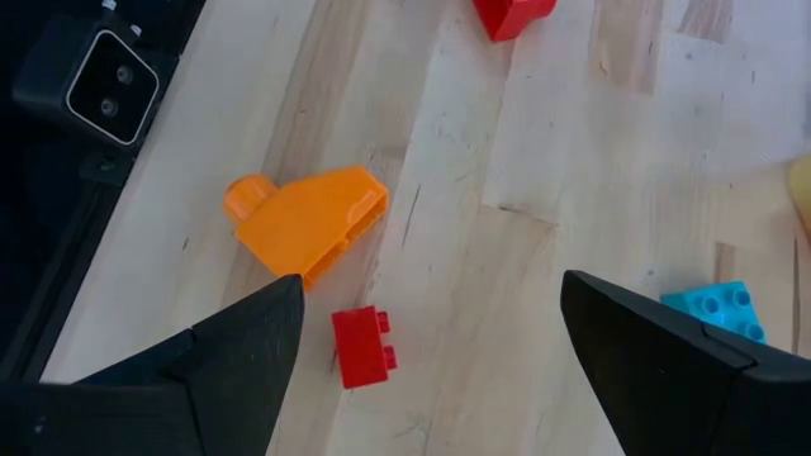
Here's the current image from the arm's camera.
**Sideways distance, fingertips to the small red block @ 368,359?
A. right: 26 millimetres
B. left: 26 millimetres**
B.

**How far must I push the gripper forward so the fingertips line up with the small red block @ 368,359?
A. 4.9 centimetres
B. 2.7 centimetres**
A.

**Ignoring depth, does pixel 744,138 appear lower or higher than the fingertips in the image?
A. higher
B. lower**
A.

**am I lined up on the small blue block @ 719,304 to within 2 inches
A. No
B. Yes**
A.

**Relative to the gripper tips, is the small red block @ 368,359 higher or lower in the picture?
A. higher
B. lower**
B.

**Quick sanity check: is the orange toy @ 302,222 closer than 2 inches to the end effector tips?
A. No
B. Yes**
A.

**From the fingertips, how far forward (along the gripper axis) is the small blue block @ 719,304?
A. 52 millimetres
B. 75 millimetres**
B.

